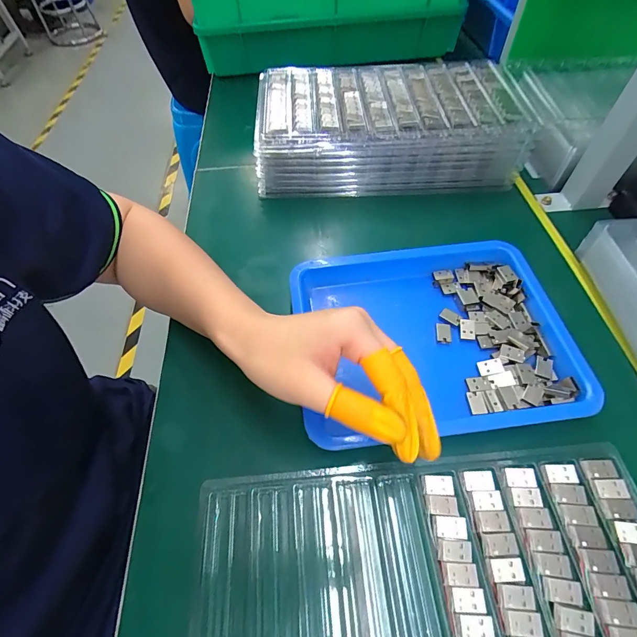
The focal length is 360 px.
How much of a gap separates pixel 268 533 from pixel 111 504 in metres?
0.176

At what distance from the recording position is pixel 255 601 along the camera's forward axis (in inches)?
8.97

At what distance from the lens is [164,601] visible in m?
0.223

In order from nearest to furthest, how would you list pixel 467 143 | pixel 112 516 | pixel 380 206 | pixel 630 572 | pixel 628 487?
pixel 630 572 → pixel 628 487 → pixel 112 516 → pixel 467 143 → pixel 380 206

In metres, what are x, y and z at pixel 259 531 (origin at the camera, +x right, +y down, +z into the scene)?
(-0.040, 0.143, 0.244)

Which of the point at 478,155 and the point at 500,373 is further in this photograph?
the point at 478,155

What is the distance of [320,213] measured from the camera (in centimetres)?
43.3

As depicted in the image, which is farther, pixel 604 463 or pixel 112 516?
pixel 112 516

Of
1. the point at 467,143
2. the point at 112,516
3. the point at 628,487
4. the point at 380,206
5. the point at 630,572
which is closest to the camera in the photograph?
the point at 630,572

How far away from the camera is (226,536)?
24.3 cm

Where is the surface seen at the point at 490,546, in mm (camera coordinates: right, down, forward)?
(106, 141, 225)

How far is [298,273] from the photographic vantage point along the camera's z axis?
333 mm

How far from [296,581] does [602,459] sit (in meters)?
0.224

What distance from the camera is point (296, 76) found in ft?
1.515

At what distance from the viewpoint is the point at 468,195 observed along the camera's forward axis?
0.426 meters

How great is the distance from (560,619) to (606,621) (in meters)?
0.026

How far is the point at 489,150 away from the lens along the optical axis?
38.5 centimetres

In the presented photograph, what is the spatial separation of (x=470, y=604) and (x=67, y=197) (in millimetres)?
377

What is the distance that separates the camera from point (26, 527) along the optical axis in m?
0.236

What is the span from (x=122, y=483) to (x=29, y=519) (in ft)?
0.367

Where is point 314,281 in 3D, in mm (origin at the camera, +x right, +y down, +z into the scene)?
(-4, -35, 339)

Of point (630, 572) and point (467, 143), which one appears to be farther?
point (467, 143)

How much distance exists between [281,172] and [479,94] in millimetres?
242
